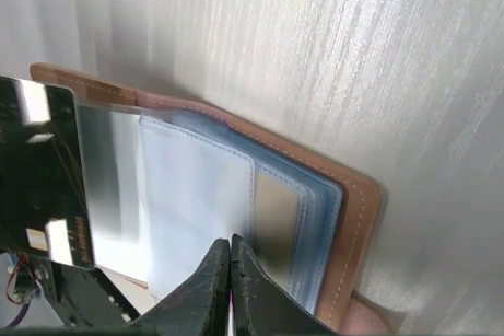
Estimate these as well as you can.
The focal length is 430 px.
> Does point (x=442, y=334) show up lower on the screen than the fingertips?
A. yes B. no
A.
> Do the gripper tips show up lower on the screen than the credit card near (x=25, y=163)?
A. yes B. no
A.
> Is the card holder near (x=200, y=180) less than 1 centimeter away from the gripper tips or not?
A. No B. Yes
A.
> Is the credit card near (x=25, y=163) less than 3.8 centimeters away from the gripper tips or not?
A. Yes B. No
B.
